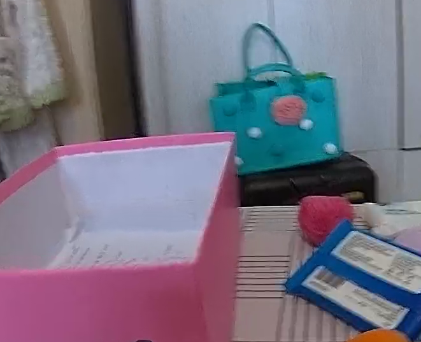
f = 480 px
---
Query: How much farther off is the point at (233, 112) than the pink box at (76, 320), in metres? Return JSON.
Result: {"estimate_m": 0.841}
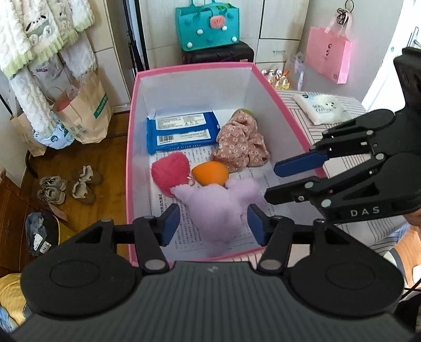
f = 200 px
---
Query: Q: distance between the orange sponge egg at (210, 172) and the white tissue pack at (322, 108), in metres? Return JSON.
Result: {"estimate_m": 0.310}
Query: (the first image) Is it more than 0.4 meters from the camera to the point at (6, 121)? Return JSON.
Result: {"estimate": true}
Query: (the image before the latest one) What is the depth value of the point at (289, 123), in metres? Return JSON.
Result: {"estimate_m": 1.070}
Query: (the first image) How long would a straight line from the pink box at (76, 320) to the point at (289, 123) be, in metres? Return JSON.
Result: {"estimate_m": 0.895}
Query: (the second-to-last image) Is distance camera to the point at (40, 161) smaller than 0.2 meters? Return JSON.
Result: {"estimate": false}
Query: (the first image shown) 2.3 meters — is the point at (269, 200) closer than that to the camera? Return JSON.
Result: {"estimate": true}
